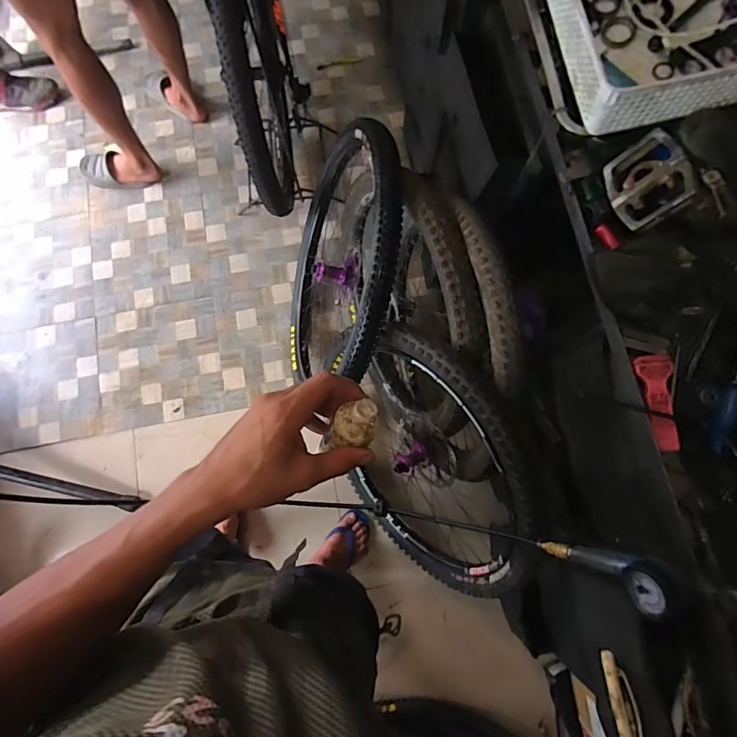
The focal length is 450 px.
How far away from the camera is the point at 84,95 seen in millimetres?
1249

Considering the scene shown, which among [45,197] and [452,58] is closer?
[452,58]

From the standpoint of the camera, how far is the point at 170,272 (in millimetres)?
1535

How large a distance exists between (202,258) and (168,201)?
0.254m

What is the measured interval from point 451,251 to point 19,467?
1.408 m

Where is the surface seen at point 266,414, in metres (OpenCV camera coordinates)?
(-0.078, 0.035, 0.346)

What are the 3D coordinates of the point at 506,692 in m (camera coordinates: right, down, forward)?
(0.382, 0.893, 1.239)

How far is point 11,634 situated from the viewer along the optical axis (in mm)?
291

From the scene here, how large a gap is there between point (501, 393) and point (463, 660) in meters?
0.912

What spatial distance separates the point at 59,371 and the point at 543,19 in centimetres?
158.0

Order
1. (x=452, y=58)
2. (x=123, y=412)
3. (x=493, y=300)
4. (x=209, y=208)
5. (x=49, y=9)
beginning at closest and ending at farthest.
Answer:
(x=493, y=300), (x=452, y=58), (x=49, y=9), (x=123, y=412), (x=209, y=208)

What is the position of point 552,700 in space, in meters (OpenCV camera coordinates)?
(0.493, 0.890, 1.204)

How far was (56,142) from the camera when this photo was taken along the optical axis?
5.336 ft

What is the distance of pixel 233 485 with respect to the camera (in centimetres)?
33.4

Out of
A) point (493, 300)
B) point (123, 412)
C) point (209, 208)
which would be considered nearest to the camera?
point (493, 300)

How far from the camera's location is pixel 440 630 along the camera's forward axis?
1.282 metres

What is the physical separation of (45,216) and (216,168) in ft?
2.002

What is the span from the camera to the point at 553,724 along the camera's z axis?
1.198 meters

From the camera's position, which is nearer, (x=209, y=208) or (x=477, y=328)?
(x=477, y=328)

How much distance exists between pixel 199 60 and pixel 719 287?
6.010 feet

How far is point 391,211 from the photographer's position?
850 mm

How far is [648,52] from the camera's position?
0.564 metres

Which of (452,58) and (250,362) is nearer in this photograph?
(452,58)
